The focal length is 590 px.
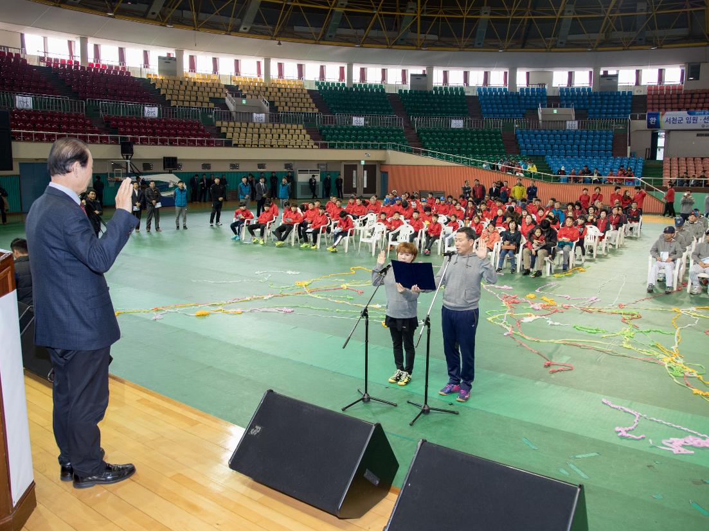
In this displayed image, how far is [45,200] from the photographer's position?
132 inches

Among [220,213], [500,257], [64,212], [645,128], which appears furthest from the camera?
[645,128]

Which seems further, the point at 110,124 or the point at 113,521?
the point at 110,124

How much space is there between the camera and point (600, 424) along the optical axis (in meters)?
5.46

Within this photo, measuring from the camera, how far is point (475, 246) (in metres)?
6.97

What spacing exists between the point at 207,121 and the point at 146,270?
19.3 m

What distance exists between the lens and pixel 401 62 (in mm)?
38044

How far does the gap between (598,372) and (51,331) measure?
578 centimetres

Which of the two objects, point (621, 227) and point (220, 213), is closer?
point (621, 227)

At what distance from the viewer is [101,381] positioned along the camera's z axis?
359 centimetres

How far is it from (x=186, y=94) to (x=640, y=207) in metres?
23.7

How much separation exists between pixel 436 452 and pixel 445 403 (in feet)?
9.18

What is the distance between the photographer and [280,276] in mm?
12061

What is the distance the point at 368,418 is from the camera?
216 inches

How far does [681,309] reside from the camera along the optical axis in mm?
9695

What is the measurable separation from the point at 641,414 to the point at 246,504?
403 cm

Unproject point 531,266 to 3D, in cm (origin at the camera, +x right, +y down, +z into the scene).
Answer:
(403, 1, 1330)

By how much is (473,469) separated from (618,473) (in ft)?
7.11

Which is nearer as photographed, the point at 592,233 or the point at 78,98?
the point at 592,233

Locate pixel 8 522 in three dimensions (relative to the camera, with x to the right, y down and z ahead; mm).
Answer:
(-1772, 1321, 3073)

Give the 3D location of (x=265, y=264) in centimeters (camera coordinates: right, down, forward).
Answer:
(-201, -2, 1336)

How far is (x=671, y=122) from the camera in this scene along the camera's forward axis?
1260 inches

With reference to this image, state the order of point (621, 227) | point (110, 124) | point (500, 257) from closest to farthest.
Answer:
point (500, 257) → point (621, 227) → point (110, 124)
